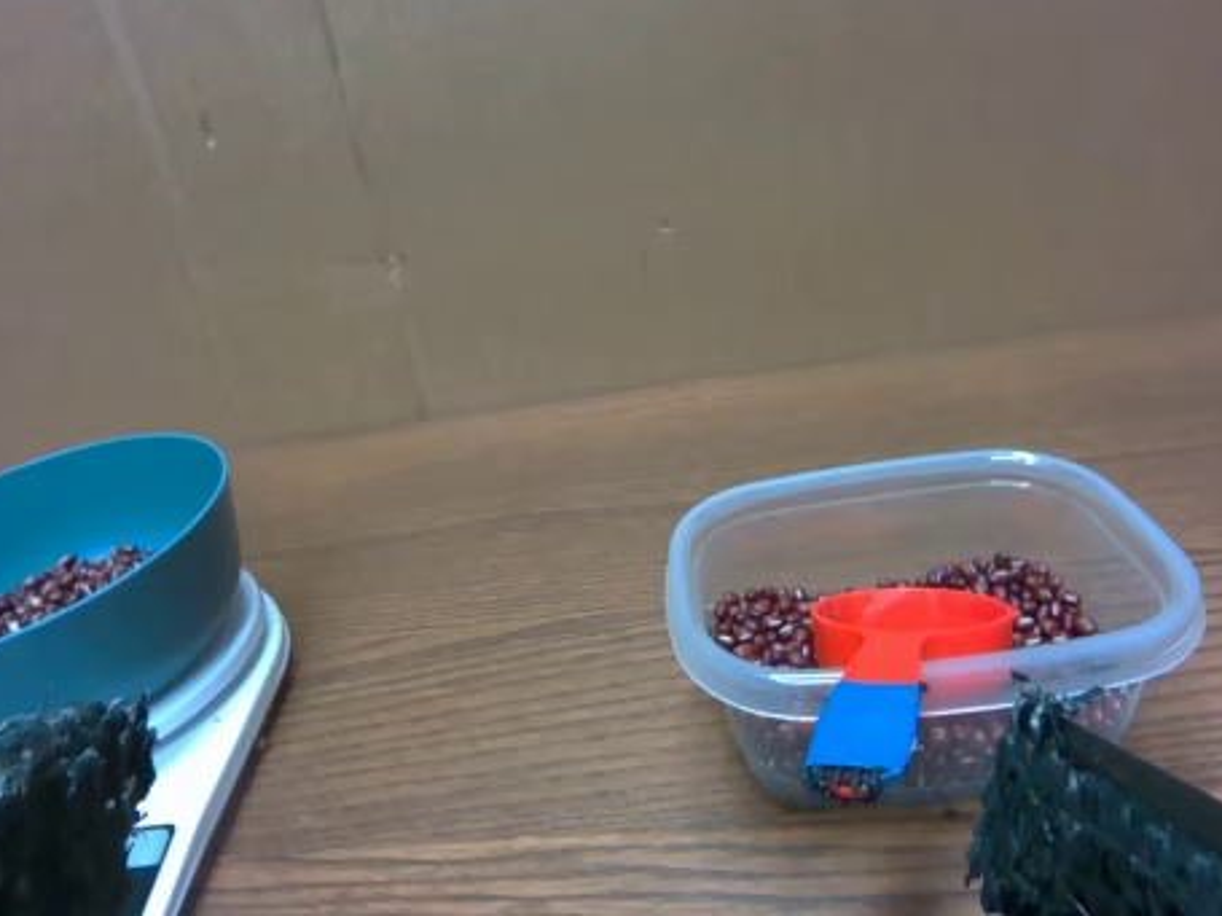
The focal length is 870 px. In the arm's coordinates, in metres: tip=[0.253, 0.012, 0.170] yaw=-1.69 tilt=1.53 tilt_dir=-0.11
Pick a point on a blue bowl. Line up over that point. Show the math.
Blue bowl: pixel (6, 594)
Going straight down, the gripper lands: below the picture
Offset right in the picture: about -0.298 m
Offset up in the picture: about 0.260 m
Picture right, in the arm's axes = (cos(yaw), sin(yaw)) = (cos(-1.69), sin(-1.69)) = (-0.119, -0.993)
Picture up, in the arm's axes = (-sin(yaw), cos(yaw)) = (0.993, -0.119)
Move = offset right * picture right + offset up * picture up = -0.298 * (-0.119, -0.993) + 0.260 * (0.993, -0.119) = (0.294, 0.265) m
Target = tip + move = (0.253, 0.012) + (0.294, 0.265) = (0.547, 0.277) m
Length of the move = sqrt(0.294^2 + 0.265^2) = 0.396 m
Lined up before moving (within 0.02 m)? 0.396 >= 0.02, so no
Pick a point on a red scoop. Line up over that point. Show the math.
Red scoop: pixel (903, 640)
Going straight down, the gripper lands: below the picture
Offset right in the picture: about 0.078 m
Offset up in the picture: about 0.130 m
Picture right, in the arm's axes = (cos(yaw), sin(yaw)) = (cos(-1.69), sin(-1.69)) = (-0.119, -0.993)
Picture up, in the arm's axes = (-sin(yaw), cos(yaw)) = (0.993, -0.119)
Move = offset right * picture right + offset up * picture up = 0.078 * (-0.119, -0.993) + 0.130 * (0.993, -0.119) = (0.120, -0.093) m
Target = tip + move = (0.253, 0.012) + (0.120, -0.093) = (0.373, -0.081) m
Length of the move = sqrt(0.120^2 + (-0.093)^2) = 0.152 m
Lined up before moving (within 0.02 m)? 0.152 >= 0.02, so no
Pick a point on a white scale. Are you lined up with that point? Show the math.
White scale: pixel (221, 729)
Going straight down, the gripper lands: below the picture
Offset right in the picture: about -0.173 m
Offset up in the picture: about 0.186 m
Picture right, in the arm's axes = (cos(yaw), sin(yaw)) = (cos(-1.69), sin(-1.69)) = (-0.119, -0.993)
Picture up, in the arm's axes = (-sin(yaw), cos(yaw)) = (0.993, -0.119)
Move = offset right * picture right + offset up * picture up = -0.173 * (-0.119, -0.993) + 0.186 * (0.993, -0.119) = (0.205, 0.150) m
Target = tip + move = (0.253, 0.012) + (0.205, 0.150) = (0.458, 0.162) m
Length of the move = sqrt(0.205^2 + 0.150^2) = 0.254 m
Lined up (within 0.02 m)? 0.254 >= 0.02, so no
